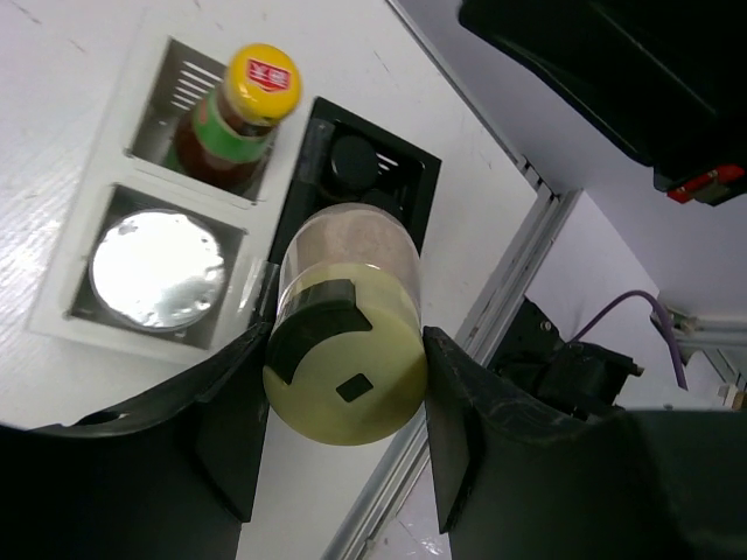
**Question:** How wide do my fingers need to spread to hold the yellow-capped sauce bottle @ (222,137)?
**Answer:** 0.037 meters.

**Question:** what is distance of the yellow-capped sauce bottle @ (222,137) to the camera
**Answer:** 0.229 meters.

